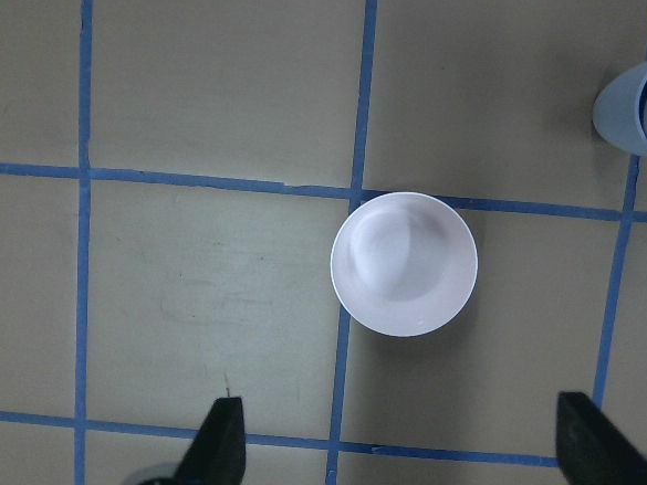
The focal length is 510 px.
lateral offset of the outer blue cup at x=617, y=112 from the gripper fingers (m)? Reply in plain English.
From here, 0.18m right.
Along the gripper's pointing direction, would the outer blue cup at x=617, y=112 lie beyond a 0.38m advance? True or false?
False
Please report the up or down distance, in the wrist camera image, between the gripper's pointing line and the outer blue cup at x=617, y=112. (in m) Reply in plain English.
Target offset 0.11m up.
